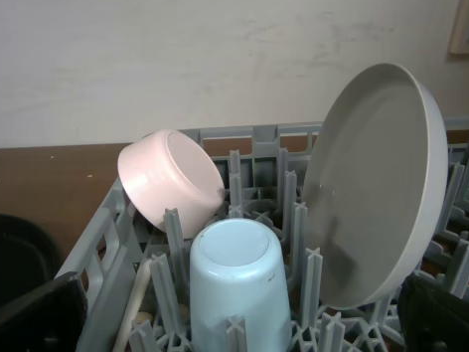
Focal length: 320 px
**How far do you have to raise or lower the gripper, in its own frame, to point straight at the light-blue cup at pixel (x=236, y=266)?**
Down by 5.7 cm.

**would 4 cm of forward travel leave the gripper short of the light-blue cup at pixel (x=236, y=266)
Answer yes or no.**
Yes.

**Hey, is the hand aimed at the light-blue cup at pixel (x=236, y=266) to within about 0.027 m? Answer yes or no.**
No.

